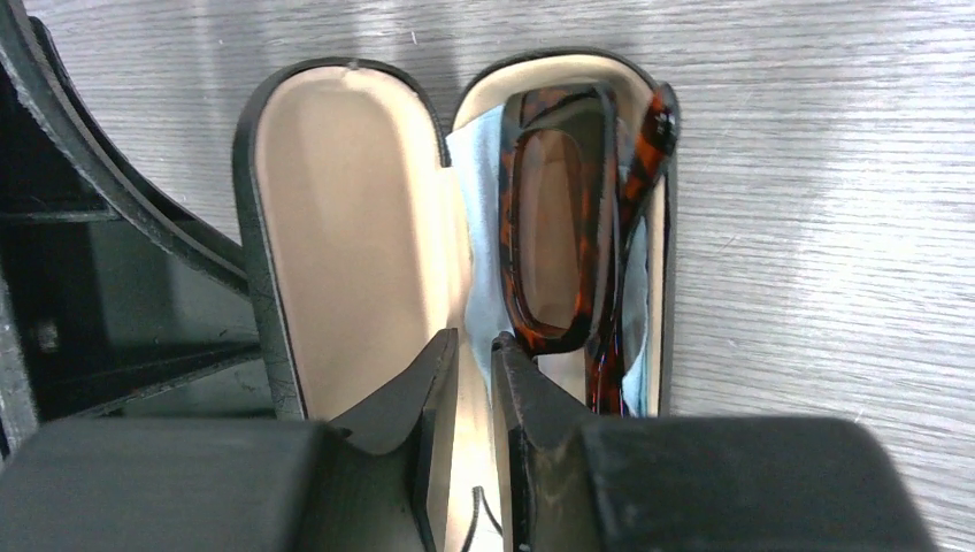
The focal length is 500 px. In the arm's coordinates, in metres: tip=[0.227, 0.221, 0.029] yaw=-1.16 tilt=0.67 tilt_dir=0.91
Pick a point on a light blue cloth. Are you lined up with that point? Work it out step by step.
Light blue cloth: pixel (475, 140)
Spot straight below the gripper: (471, 342)
Offset right in the picture ≈ 0.001 m
Offset up in the picture ≈ 0.058 m
Picture right, in the arm's axes = (cos(yaw), sin(yaw)) = (cos(-1.16), sin(-1.16)) = (0.399, -0.917)
Picture up, in the arm's axes = (-sin(yaw), cos(yaw)) = (0.917, 0.399)
Move = offset right * picture right + offset up * picture up = 0.001 * (0.399, -0.917) + 0.058 * (0.917, 0.399) = (0.054, 0.022) m
Goal = tip + move = (0.227, 0.221) + (0.054, 0.022) = (0.281, 0.243) m
Distance to move = sqrt(0.054^2 + 0.022^2) = 0.058 m
Lined up (within 0.02 m)? 0.058 >= 0.02, so no
